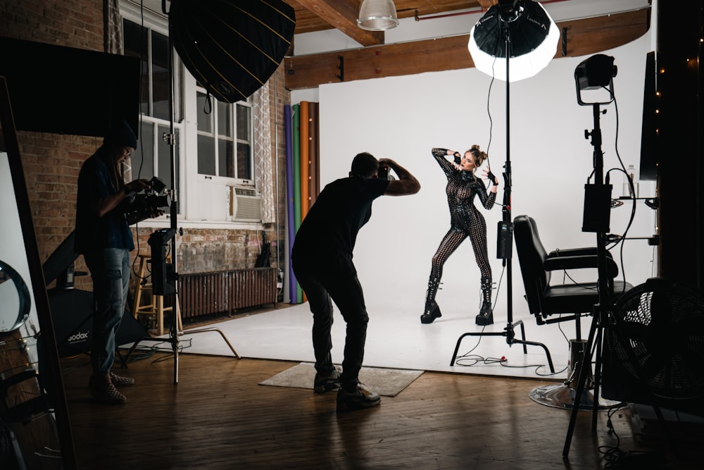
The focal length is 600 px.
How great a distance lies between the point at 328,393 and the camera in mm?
3434

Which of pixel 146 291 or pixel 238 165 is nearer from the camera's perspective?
pixel 146 291

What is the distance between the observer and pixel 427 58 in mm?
7367

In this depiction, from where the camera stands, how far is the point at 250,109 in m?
7.82

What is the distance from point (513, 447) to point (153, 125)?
5.06 meters

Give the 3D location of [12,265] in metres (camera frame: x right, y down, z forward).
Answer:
(-1.06, 0.09, 1.88)

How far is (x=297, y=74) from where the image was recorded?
8.17m

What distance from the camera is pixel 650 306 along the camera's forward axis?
236 cm

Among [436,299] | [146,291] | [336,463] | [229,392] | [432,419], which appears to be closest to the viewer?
[336,463]

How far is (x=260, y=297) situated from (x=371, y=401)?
4308mm

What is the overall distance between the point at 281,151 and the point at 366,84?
1.46 metres

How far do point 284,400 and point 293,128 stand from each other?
5.45 metres

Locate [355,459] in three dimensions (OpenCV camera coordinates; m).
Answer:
(0.02, 0.88, 2.34)

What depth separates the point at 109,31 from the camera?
208 inches

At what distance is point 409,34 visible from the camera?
765 centimetres

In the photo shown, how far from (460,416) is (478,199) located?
4.49 m

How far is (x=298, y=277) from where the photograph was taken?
130 inches

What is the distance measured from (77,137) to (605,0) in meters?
5.75

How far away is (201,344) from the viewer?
493 cm

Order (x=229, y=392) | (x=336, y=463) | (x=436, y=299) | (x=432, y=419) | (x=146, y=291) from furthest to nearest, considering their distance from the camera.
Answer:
(x=436, y=299) > (x=146, y=291) > (x=229, y=392) > (x=432, y=419) > (x=336, y=463)

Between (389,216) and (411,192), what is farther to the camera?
(389,216)

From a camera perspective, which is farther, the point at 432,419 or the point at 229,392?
the point at 229,392

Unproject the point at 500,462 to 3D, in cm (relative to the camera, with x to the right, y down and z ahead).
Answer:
(56, 86, 228)
